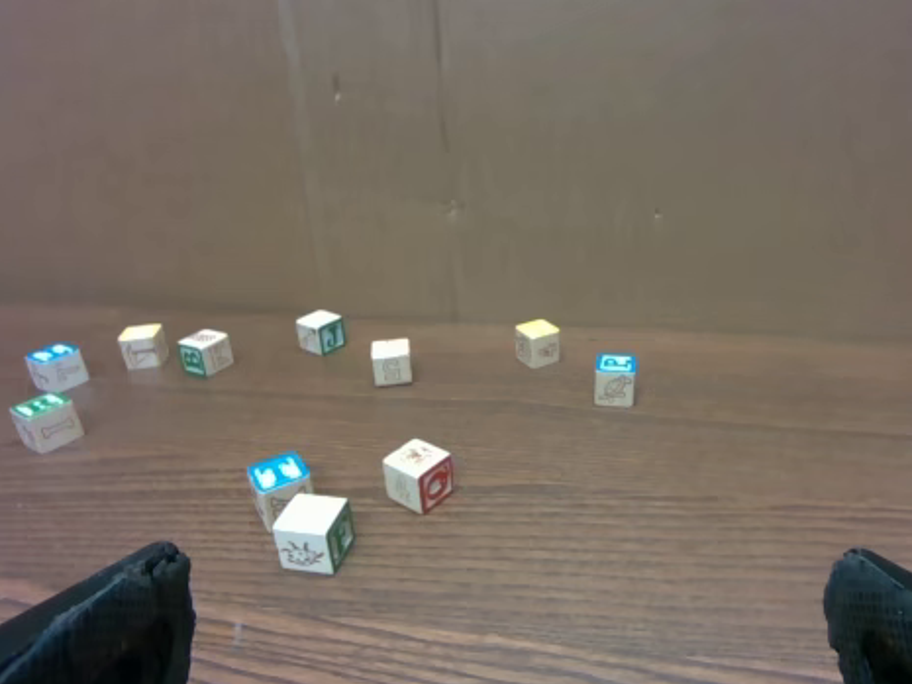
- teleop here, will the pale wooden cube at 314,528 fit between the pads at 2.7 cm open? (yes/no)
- no
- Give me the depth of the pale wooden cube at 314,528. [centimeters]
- about 33.3 cm
